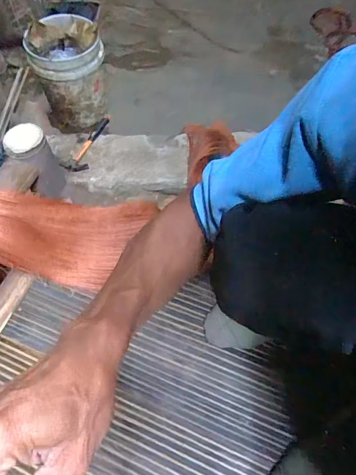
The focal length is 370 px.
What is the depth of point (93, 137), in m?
1.24
